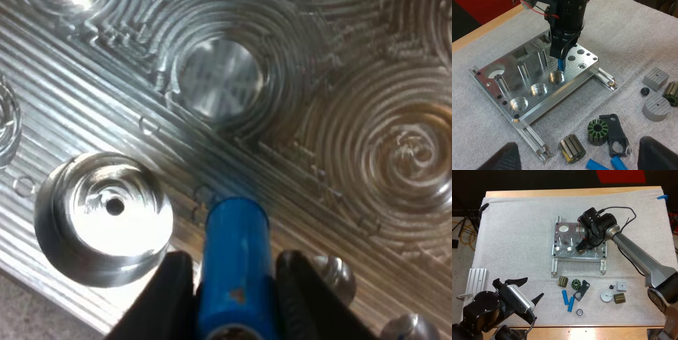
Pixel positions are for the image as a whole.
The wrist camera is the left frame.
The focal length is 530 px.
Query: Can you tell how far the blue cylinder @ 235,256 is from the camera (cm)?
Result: 11.5 centimetres
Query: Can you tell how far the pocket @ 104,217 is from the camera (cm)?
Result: 16.0 centimetres
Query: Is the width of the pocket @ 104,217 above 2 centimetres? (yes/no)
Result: Yes
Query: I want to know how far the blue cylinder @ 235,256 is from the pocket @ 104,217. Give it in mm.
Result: 59 millimetres
